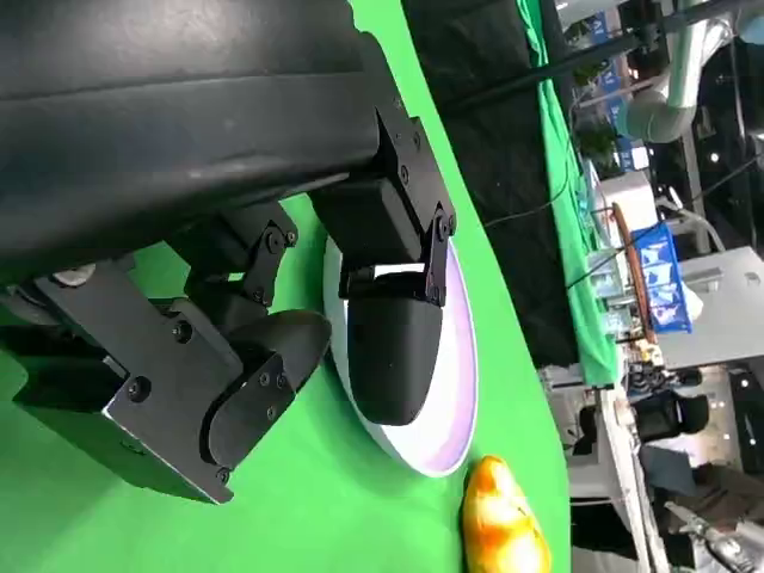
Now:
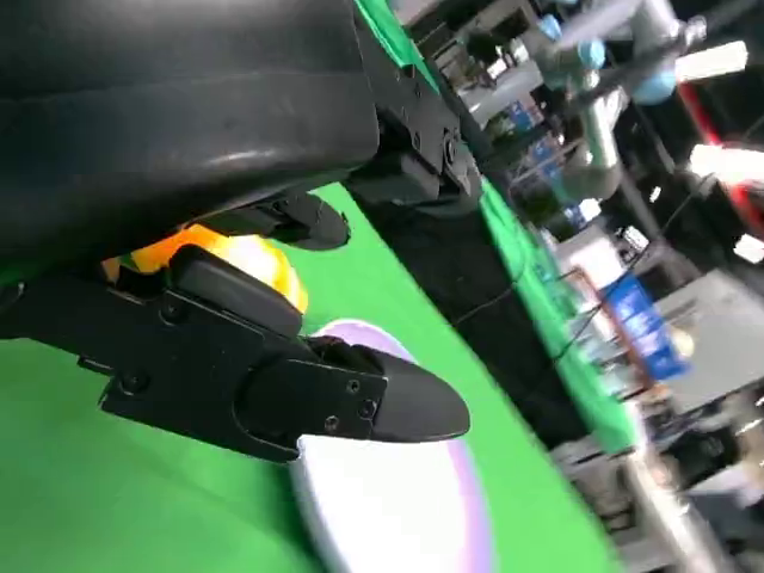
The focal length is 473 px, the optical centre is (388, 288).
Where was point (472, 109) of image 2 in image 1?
[559, 7]
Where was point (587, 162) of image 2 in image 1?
[662, 97]
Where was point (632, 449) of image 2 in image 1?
[610, 386]
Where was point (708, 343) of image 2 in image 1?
[717, 311]
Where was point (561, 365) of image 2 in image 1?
[572, 293]
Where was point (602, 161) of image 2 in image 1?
[678, 100]
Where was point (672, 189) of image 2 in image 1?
[736, 152]
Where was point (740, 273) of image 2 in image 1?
out of view
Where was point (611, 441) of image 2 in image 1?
[594, 374]
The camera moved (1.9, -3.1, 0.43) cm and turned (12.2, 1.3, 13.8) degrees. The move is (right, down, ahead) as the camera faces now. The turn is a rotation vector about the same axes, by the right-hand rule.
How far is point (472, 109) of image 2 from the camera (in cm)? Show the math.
In image 1: (559, 7)
Lens distortion: small
With the camera's turn undone = (559, 7) rotated by (-12.2, -1.3, -13.8) degrees = (478, 103)
Shift in x = 478 - 472 = 6 px, too small to triangulate
Estimated depth ~ 165.4 cm
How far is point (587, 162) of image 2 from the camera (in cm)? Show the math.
In image 1: (662, 97)
Lens distortion: small
With the camera's turn undone = (662, 97) rotated by (-12.2, -1.3, -13.8) degrees = (592, 155)
Shift in y = 155 - 162 = -7 px, too small to triangulate
Estimated depth ~ 151.0 cm
